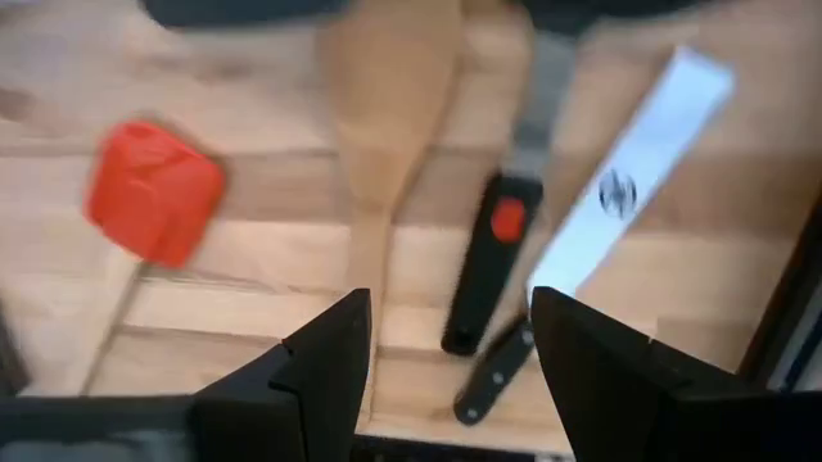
Question: sideways offset the knife at (617, 193) vs gripper
Answer in inches. Roughly is fine. Use signs: + is right.
Answer: 3

Question: From the wrist camera, does the wooden spatula at (384, 116) show up left or right of the gripper?
Answer: left

Question: The wooden spatula at (384, 116) — how far ahead of the fingertips along the approach axis? Answer in inches. Roughly is fine.
Answer: 4

Question: What's the remaining forward stroke to the knife at (617, 193)? Answer in inches. Roughly is fine.
Answer: 4

